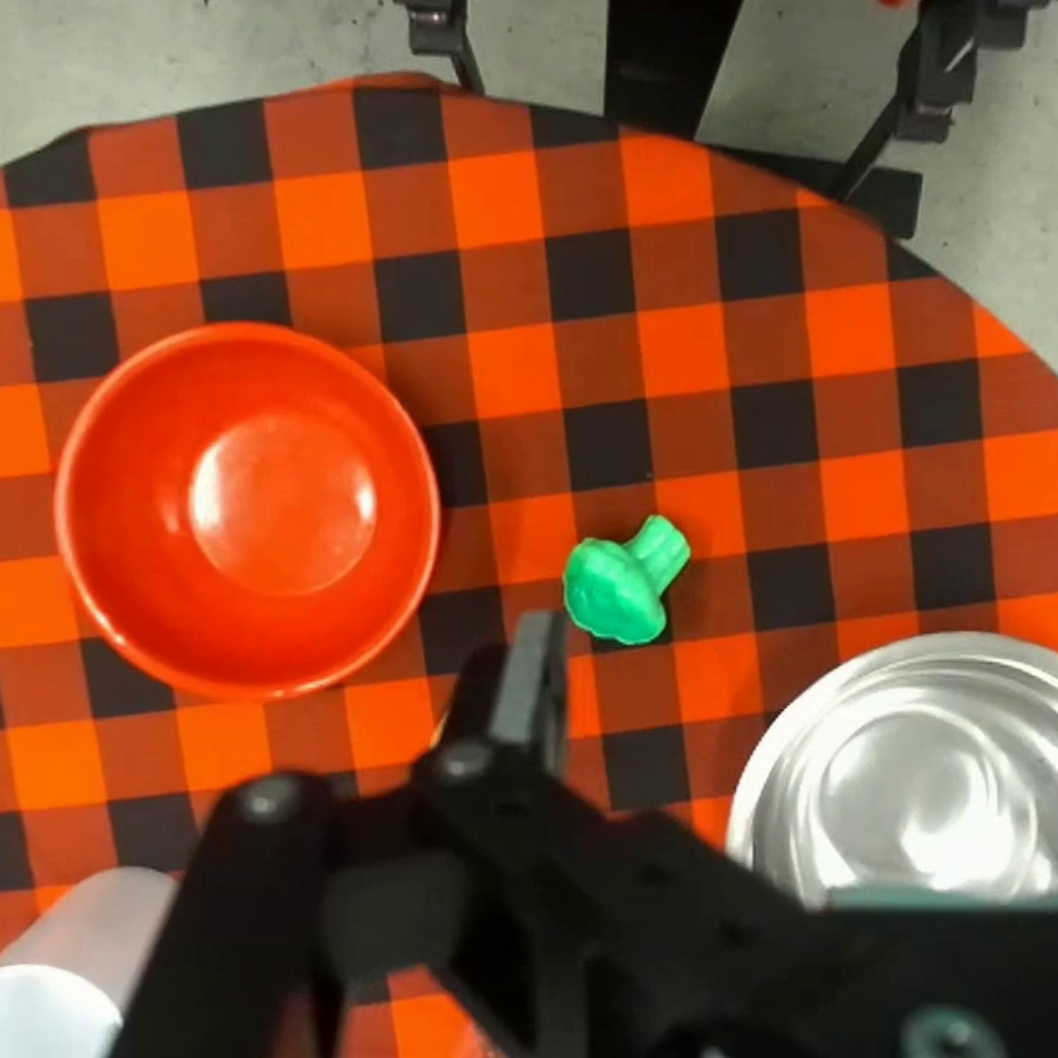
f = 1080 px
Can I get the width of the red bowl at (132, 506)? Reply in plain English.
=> roughly 16.0 centimeters
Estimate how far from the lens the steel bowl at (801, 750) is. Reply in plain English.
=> Estimated at 47.6 centimeters.
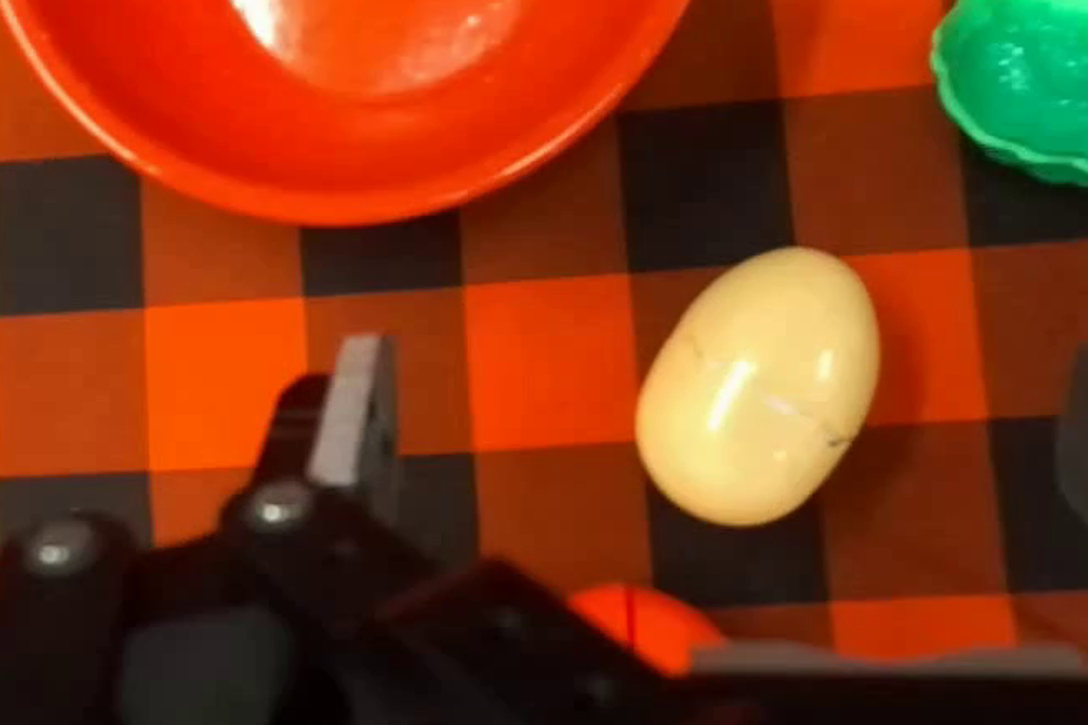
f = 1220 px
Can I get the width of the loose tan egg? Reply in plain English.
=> roughly 4.3 centimeters
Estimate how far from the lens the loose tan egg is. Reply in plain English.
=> Estimated at 24.9 centimeters.
